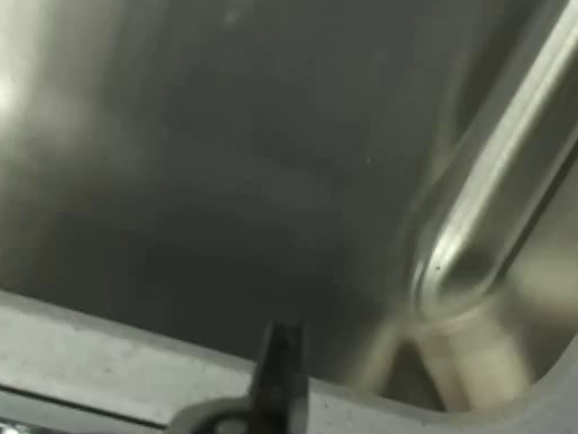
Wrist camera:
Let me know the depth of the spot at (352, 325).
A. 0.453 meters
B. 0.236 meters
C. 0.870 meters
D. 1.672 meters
A
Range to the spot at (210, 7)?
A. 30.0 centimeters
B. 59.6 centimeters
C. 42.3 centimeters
C
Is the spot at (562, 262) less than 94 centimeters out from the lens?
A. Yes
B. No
A
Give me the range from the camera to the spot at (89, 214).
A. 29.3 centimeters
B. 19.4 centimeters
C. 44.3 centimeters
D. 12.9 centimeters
C
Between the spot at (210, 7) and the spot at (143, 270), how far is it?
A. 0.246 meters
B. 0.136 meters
B
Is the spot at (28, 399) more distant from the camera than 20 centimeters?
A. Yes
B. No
A
